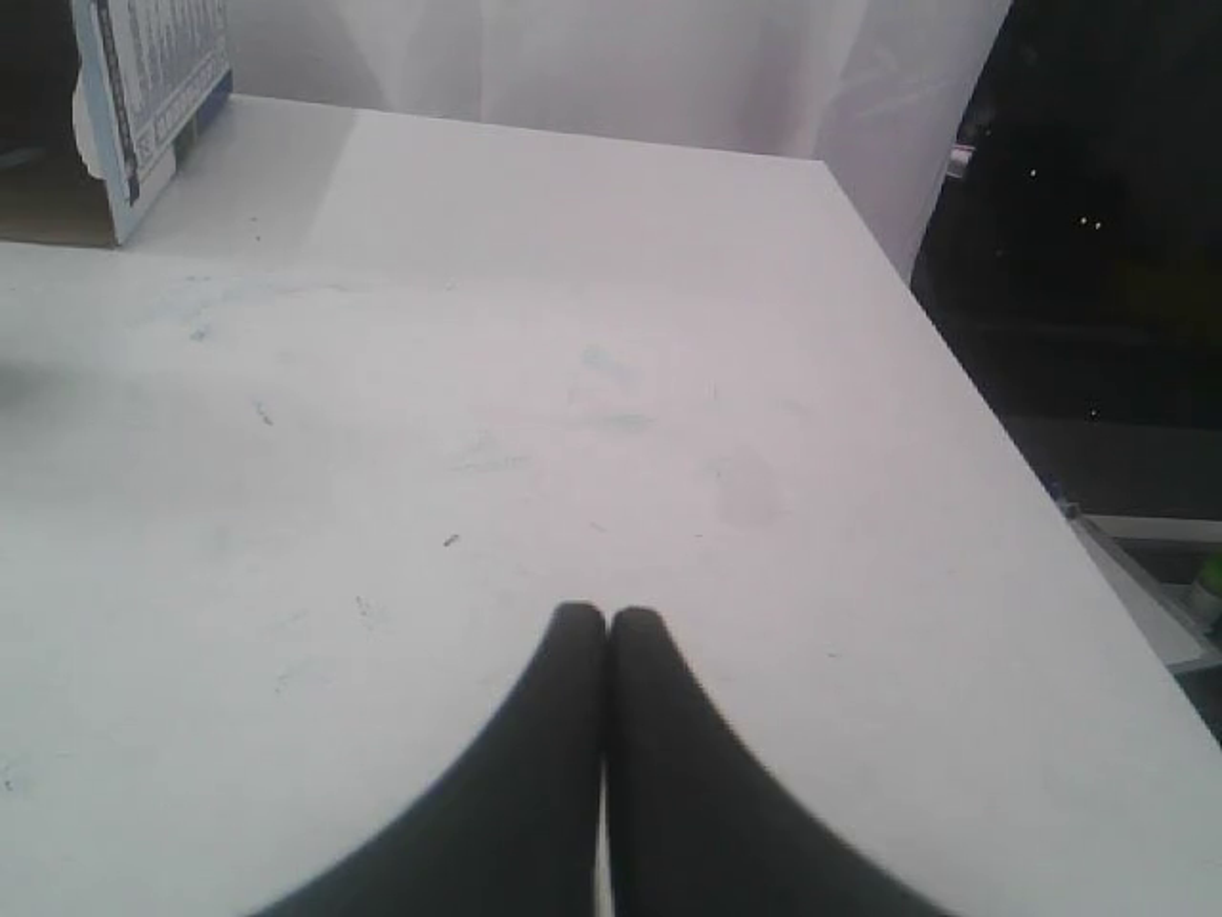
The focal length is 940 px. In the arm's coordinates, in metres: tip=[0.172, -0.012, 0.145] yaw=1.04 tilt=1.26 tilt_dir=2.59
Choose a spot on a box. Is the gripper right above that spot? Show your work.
Box: at (146, 98)
Going straight down, the gripper lands: below the picture
Error right in the picture ~ -0.205 m
Error up in the picture ~ 0.363 m
Picture right, in the arm's axes = (cos(yaw), sin(yaw)) = (cos(1.04), sin(1.04)) = (0.506, 0.862)
Picture up, in the arm's axes = (-sin(yaw), cos(yaw)) = (-0.862, 0.506)
Move = error right * picture right + error up * picture up = -0.205 * (0.506, 0.862) + 0.363 * (-0.862, 0.506) = (-0.417, 0.007) m
Goal = tip + move = (0.172, -0.012) + (-0.417, 0.007) = (-0.245, -0.005) m
Distance to move = sqrt((-0.417)**2 + 0.007**2) = 0.417 m
Lined up (within 0.02 m)? 0.417 >= 0.02, so no
